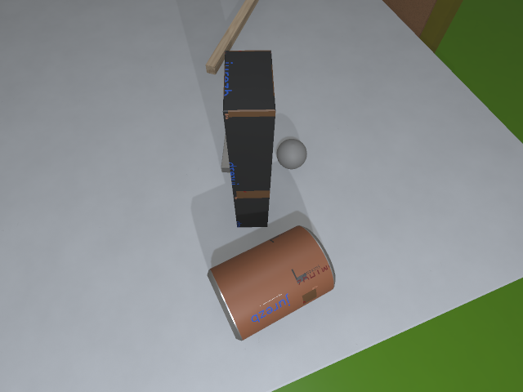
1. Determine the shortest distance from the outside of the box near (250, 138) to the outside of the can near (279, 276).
about 3.0 centimeters
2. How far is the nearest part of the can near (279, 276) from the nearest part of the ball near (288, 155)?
about 9.6 centimeters
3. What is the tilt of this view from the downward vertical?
about 30°
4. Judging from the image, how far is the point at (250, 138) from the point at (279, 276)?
about 12.8 centimeters
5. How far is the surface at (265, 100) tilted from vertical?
about 90°
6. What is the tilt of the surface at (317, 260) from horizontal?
about 20°
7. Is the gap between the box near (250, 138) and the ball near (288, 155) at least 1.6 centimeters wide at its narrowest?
yes
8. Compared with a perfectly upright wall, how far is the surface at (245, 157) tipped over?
about 0°
